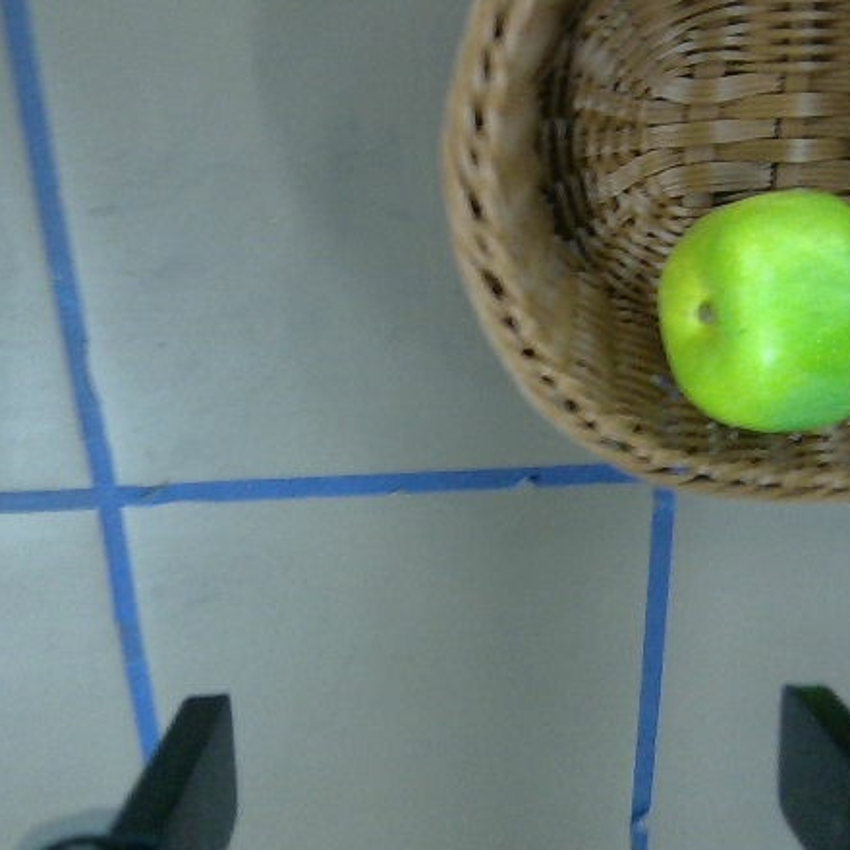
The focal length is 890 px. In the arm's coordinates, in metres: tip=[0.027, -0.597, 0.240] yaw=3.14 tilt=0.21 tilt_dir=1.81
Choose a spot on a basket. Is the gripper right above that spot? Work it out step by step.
Basket: pixel (655, 76)
Where the gripper would land: (437, 374)
Gap right in the image ≈ 0.082 m
Gap up in the image ≈ 0.115 m
Image right, in the arm's axes = (cos(yaw), sin(yaw)) = (cos(3.14), sin(3.14)) = (-1.000, 0.002)
Image up, in the arm's axes = (-sin(yaw), cos(yaw)) = (-0.002, -1.000)
Move = gap right * image right + gap up * image up = 0.082 * (-1.000, 0.002) + 0.115 * (-0.002, -1.000) = (-0.082, -0.115) m
Target = tip + move = (0.027, -0.597) + (-0.082, -0.115) = (-0.055, -0.712) m
Length of the move = sqrt((-0.082)^2 + (-0.115)^2) = 0.141 m
Lined up (within 0.02 m)? 0.141 >= 0.02, so no
